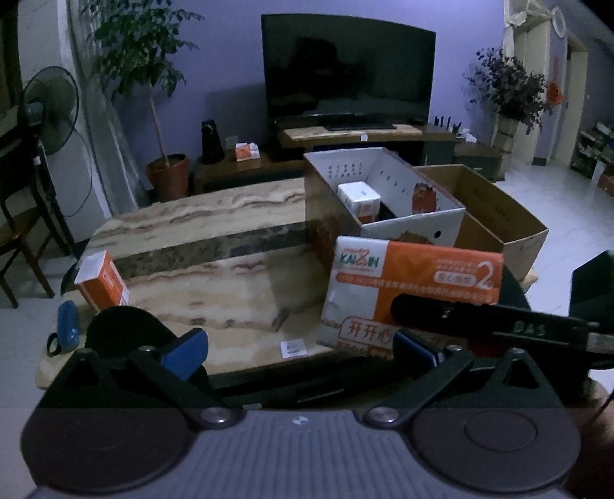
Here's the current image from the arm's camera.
- I need to know which is nearer the camera, the surface at (360, 31) or the surface at (391, 236).
A. the surface at (391, 236)
B. the surface at (360, 31)
- A
- depth from camera for the surface at (223, 175)
A. 1.47 m
B. 0.68 m
C. 3.15 m
- A
- Is the surface at (404, 404) less than 0.03 m out from the lens?
A. No
B. Yes
- A
- Any idea how far the surface at (360, 31) is from the surface at (375, 451)?
A. 3.12 m
B. 1.81 m
- B
- Along the viewing direction, how far away is the surface at (375, 451)?
A. 0.05 m
B. 0.09 m
- A
- Does the surface at (128, 166) fall at a range of less than 0.9 m from the camera?
A. No
B. Yes
- A
